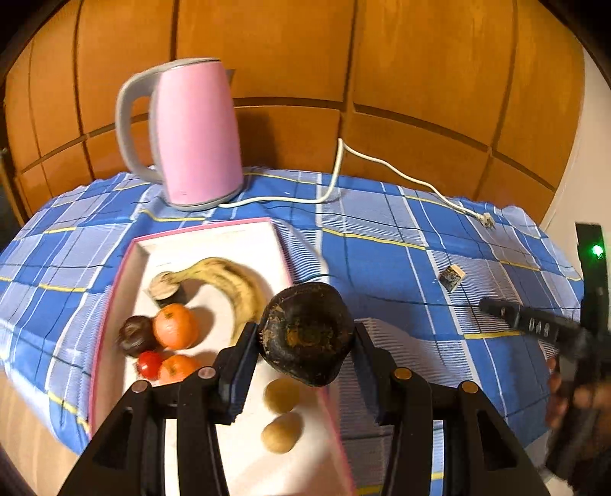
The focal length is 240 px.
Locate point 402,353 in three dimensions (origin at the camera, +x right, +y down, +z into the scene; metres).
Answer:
(0.083, 0.074, 0.176)

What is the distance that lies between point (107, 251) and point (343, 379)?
366 mm

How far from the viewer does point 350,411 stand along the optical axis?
156mm

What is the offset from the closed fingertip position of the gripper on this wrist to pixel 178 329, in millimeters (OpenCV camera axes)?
(-100, 16, 33)

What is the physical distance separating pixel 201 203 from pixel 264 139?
0.218 meters

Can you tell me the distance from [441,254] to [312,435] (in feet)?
1.008

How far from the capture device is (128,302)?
0.201 meters

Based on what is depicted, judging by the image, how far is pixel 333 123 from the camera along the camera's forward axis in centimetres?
41.2

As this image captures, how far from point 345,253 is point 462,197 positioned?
434mm

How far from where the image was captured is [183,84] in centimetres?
20.9

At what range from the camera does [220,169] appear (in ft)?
1.039

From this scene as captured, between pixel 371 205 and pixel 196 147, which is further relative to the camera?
pixel 371 205

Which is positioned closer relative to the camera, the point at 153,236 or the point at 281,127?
the point at 153,236

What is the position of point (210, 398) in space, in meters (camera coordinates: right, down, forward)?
(-0.031, 0.044, 0.065)

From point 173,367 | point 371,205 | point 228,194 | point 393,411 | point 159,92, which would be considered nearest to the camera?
point 393,411

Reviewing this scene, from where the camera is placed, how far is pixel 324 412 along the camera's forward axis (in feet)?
0.445

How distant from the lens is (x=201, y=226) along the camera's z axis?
0.868 feet

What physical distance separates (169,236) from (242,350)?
0.233m

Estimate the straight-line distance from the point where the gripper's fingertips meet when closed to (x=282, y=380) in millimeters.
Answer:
54

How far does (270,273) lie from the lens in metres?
0.252

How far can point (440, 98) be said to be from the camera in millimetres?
334

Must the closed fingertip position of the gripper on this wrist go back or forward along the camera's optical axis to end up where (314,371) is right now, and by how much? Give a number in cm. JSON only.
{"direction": "back", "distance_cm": 3.4}

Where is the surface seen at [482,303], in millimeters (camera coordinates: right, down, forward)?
(191, 40, 196)

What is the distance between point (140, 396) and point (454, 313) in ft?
0.983

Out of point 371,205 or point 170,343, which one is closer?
point 170,343

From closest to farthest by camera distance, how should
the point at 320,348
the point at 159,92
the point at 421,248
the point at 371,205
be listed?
the point at 320,348, the point at 159,92, the point at 421,248, the point at 371,205

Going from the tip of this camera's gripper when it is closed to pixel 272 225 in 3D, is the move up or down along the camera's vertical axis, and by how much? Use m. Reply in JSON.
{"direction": "up", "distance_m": 0.082}
